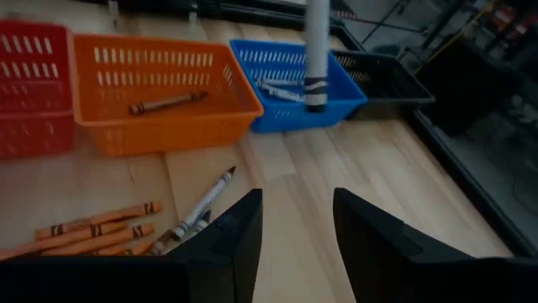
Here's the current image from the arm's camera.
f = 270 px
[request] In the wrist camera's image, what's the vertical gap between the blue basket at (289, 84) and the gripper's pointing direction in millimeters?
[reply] up by 8 mm
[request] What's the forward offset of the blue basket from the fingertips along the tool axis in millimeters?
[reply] 314 mm
